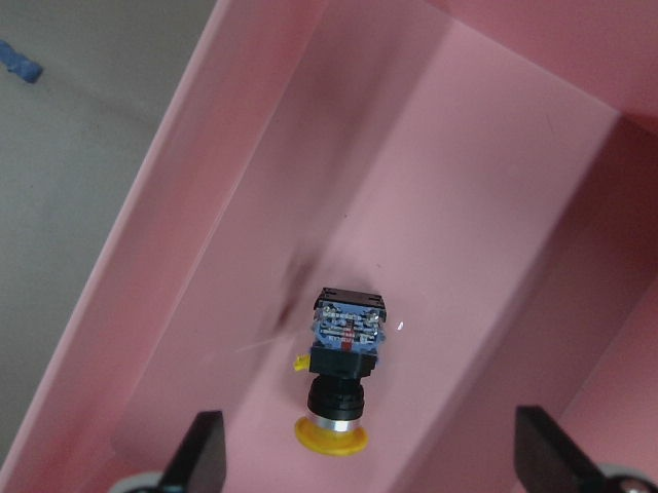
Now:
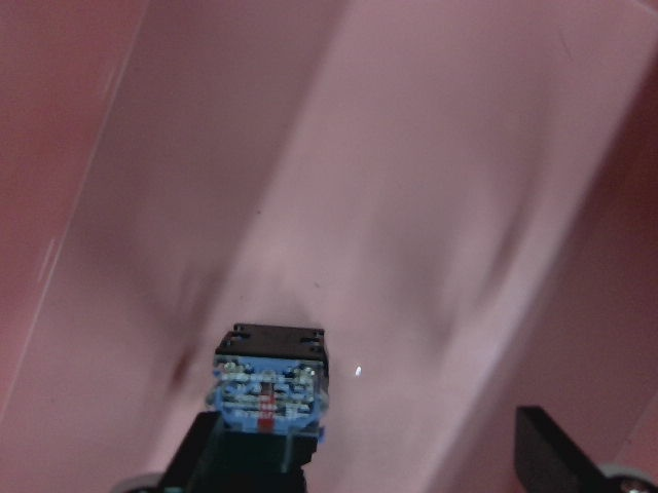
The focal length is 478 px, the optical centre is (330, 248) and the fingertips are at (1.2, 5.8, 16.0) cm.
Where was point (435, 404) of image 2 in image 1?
[450, 351]
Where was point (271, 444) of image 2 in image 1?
[348, 359]
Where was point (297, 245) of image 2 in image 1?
[368, 239]
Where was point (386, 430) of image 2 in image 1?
[415, 368]
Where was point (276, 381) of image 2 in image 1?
[355, 319]
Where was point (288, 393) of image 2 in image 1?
[362, 327]
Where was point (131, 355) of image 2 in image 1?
[253, 302]
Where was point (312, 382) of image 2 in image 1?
[377, 322]
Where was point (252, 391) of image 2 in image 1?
[340, 324]
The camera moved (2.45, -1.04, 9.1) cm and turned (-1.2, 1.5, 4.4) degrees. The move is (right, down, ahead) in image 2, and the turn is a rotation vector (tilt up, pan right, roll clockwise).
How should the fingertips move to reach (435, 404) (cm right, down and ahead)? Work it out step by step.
In image 1: (450, 351)
Lens distortion: small
Without the rotation = (450, 351) rotated by (1.2, -1.5, -4.4) degrees = (443, 331)
Shift in y = 331 - 404 = -73 px
Pixels from centre = 331 - 248 = 83 px
Depth = (focal length * move down - pixels from centre * move ahead) / shift = (478 * (-1.04) - 83 * 9.1) / (-73) = (-497.12 - 755.3) / (-73) = -1252.42 / (-73) = 17.2 cm
Right of the camera = (x - centre x) * depth / focal length = (435 - 330) * 17.2 / 478 = 3.8 cm
Down from the camera = (y - centre y) * depth / focal length = (404 - 248) * 17.2 / 478 = 5.6 cm
Offset = (right, down, depth) - fingertips = (3.8, 5.6, 17.2) - (1.2, 5.8, 16.0) = (2.6, -0.2, 1.2) cm
If I closed now, would that point be between the fingertips? maybe
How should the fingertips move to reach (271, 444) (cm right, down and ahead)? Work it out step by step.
In image 1: (348, 359)
Lens distortion: small
Without the rotation = (348, 359) rotated by (1.2, -1.5, -4.4) degrees = (343, 347)
Shift in y = 347 - 444 = -97 px
Pixels from centre = 347 - 248 = 99 px
Depth = (focal length * move down - pixels from centre * move ahead) / shift = (478 * (-1.04) - 99 * 9.1) / (-97) = (-497.12 - 900.9) / (-97) = -1398.02 / (-97) = 14.4 cm
Right of the camera = (x - centre x) * depth / focal length = (271 - 330) * 14.4 / 478 = -1.8 cm
Down from the camera = (y - centre y) * depth / focal length = (444 - 248) * 14.4 / 478 = 5.9 cm
Offset = (right, down, depth) - fingertips = (-1.8, 5.9, 14.4) - (1.2, 5.8, 16.0) = (-3.0, 0.1, -1.6) cm
If I closed now, would that point be between the fingertips? maybe
